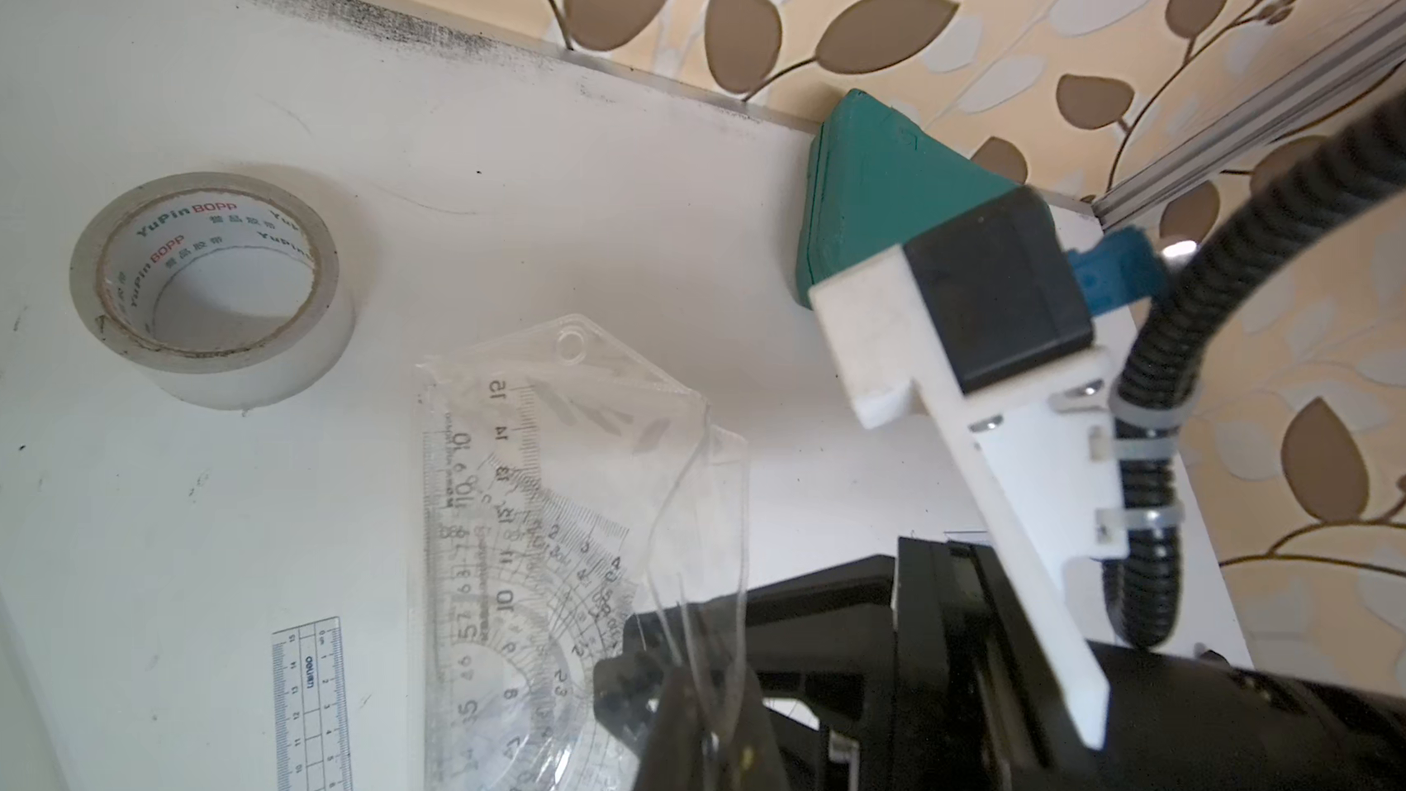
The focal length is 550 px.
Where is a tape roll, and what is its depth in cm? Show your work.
Position in the image: (126, 264)
Edge pixels: (149, 375), (288, 192)
Size in the image = √((288 - 149)² + (375 - 192)²) = 230 px
Real size ≈ 9.8 cm
Depth = focal length × real size / size in the image = 550 × 9.8 / 230 = 23.4 cm
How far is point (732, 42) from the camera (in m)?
0.468
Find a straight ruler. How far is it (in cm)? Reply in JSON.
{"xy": [308, 650], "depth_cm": 25.6}
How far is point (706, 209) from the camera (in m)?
0.438
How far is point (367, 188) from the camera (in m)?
0.339
